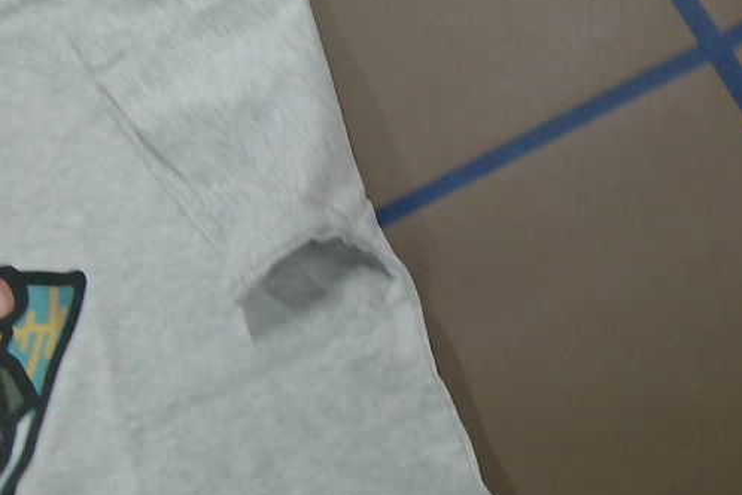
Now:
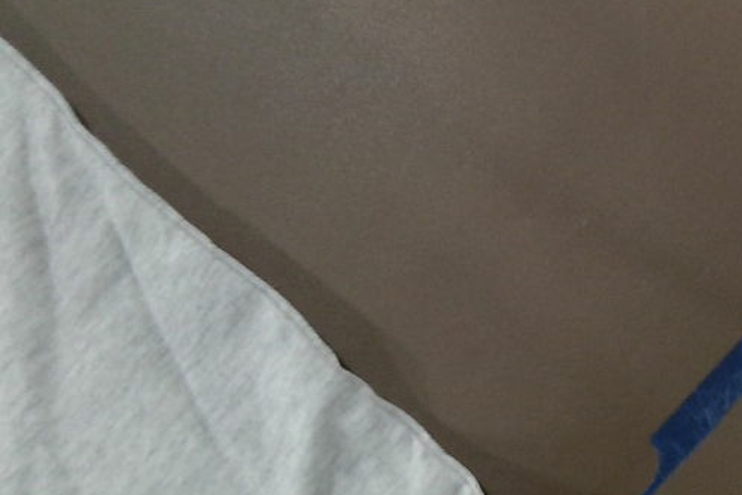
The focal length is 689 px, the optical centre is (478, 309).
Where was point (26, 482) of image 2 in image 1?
out of view
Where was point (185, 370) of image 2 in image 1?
out of view
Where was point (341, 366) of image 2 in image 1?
out of view
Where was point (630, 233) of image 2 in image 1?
out of view
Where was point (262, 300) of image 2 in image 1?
out of view
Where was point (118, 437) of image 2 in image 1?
out of view
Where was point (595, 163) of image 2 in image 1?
out of view
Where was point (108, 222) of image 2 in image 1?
out of view
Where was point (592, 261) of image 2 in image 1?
out of view
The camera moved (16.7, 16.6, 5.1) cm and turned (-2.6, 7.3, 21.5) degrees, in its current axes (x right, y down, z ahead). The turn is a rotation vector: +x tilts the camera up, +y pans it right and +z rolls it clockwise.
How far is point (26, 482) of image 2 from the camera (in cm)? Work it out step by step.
Same point in image 1: out of view, so can't triangulate
Depth by eye ≈ 20.7 cm
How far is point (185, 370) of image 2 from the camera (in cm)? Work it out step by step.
Same point in image 1: out of view, so can't triangulate
Depth by eye ≈ 20.2 cm
